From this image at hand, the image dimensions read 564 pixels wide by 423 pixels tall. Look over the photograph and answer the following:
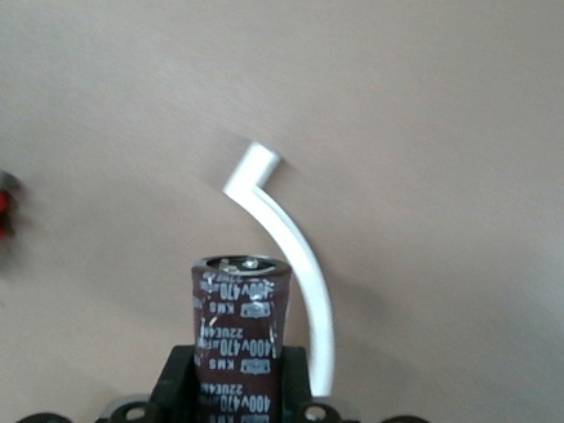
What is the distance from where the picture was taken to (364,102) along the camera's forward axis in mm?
225

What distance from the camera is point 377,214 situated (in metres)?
0.23

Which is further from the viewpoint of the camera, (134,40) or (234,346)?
(134,40)

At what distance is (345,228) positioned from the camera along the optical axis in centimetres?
22.9

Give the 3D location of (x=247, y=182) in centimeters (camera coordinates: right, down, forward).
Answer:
(-1.5, -1.2, 20.9)

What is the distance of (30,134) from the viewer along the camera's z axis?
0.24 m

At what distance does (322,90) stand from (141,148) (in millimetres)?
88

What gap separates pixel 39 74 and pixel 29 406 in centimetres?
16.5

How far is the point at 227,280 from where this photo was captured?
5.41 inches

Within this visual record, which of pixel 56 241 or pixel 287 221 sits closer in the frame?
pixel 287 221

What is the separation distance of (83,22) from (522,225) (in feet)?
0.73

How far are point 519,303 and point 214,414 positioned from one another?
152 mm

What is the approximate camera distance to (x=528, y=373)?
0.23 meters

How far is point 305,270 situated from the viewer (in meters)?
0.21

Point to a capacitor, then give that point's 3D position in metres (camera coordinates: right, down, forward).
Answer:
[240, 386], at (-0.011, 0.048, 0.138)

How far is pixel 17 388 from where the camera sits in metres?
0.25

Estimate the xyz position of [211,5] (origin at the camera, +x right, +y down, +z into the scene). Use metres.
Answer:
(-0.033, -0.095, 0.228)

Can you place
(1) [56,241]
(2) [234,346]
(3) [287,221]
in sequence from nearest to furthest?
(2) [234,346] → (3) [287,221] → (1) [56,241]
